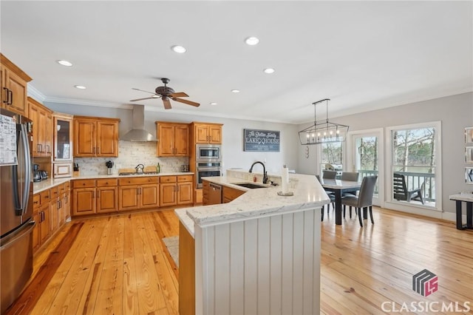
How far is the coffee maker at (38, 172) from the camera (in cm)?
380.9
